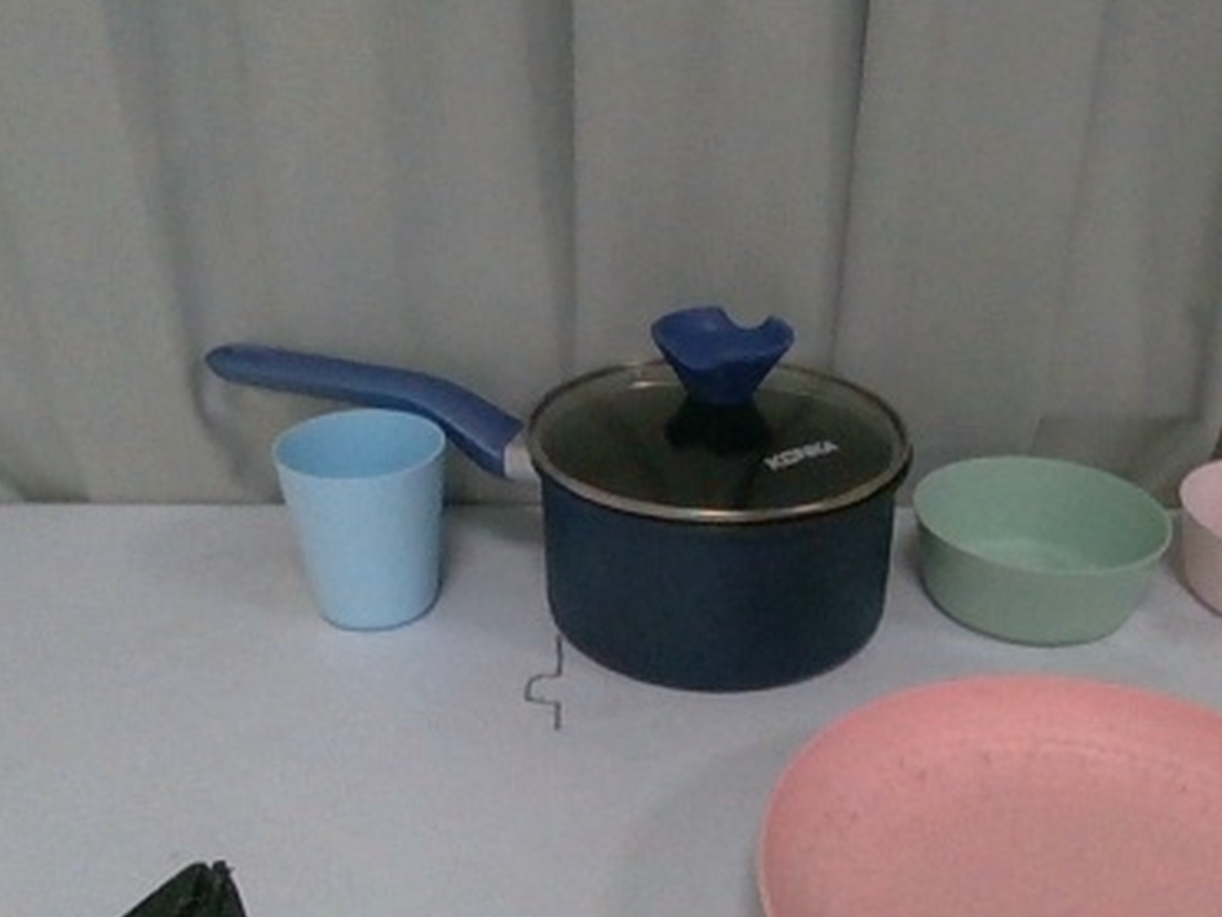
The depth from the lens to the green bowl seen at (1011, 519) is 0.68 m.
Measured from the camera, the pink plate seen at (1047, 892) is 0.46 m away.
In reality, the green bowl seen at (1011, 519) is 0.11 m wide.
